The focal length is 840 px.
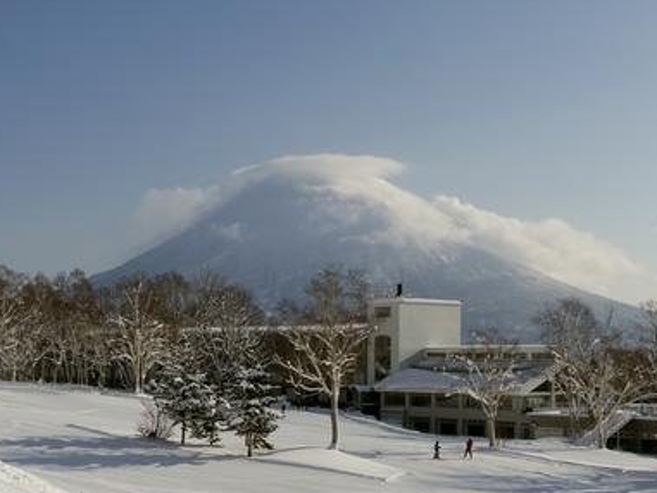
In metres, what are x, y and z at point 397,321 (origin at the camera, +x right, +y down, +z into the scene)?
(6.53, 7.50, 79.57)

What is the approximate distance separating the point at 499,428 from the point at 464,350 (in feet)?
23.9

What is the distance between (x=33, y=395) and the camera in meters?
57.9

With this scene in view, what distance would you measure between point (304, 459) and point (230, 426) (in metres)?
4.43

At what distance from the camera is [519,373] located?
68.3 metres

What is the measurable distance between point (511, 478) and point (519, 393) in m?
29.5

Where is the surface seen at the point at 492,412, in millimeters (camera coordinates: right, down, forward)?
(10066, 10425, 50722)

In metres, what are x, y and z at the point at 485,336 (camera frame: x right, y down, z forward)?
(11.79, 7.09, 62.83)

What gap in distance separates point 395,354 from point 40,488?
214 feet

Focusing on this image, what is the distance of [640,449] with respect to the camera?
6656 centimetres

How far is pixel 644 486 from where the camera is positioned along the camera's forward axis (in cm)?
3665

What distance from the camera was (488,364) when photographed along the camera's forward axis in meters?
54.1

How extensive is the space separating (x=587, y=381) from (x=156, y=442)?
112 feet

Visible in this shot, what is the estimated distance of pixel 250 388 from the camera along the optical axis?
40.8 m

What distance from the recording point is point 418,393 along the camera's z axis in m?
68.8

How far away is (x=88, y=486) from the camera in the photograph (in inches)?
1167

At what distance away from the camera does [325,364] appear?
48.5 meters
